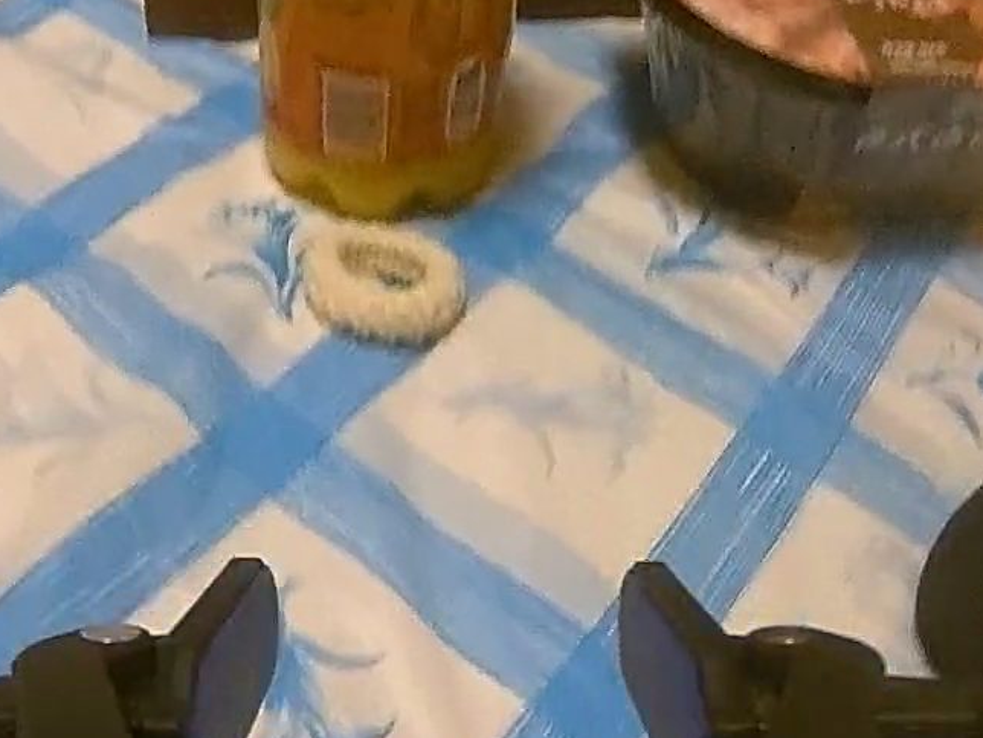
<question>Is the white scrunchie wider than 4 centimetres across? Write 1 for yes and 0 for no.</question>
<answer>1</answer>
<question>Given the location of the noodle bowl at pixel [892, 60], what camera-frame translation (left/right, up/down, forward/back) would bring the white scrunchie at pixel [383, 286] to it? A rough figure will do.</question>
<answer>Right: 16 centimetres, up: 7 centimetres, back: 3 centimetres</answer>
